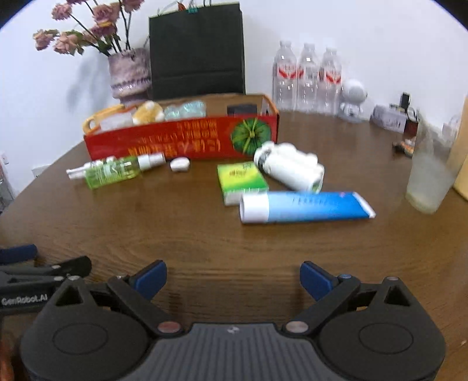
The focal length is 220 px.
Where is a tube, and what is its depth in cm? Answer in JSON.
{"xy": [268, 207], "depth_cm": 19.7}
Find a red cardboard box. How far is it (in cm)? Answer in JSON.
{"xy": [218, 135], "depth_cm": 30.2}
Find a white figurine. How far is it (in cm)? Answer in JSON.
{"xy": [354, 94], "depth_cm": 50.0}
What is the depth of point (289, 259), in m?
0.180
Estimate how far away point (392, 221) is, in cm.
20.9
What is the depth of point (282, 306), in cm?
14.6
